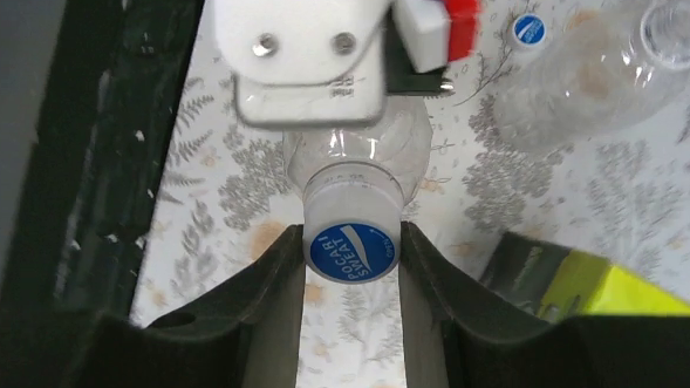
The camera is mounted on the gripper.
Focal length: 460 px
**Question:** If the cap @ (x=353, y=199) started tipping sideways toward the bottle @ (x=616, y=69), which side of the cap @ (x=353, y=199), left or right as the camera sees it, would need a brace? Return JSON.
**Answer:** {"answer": "right"}

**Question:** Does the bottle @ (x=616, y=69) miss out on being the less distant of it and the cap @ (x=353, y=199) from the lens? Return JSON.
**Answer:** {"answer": "yes"}

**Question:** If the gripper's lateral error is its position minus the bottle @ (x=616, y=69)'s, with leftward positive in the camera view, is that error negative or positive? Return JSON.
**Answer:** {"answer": "positive"}

